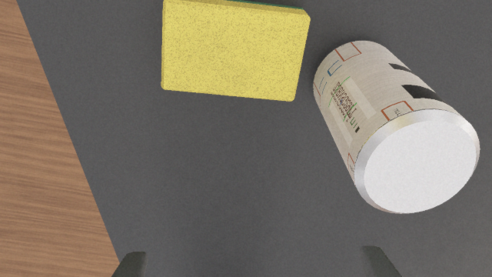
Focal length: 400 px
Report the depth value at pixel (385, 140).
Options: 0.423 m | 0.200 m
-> 0.200 m
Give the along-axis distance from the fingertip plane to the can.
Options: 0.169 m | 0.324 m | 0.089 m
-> 0.089 m
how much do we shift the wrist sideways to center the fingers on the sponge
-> left 0.009 m
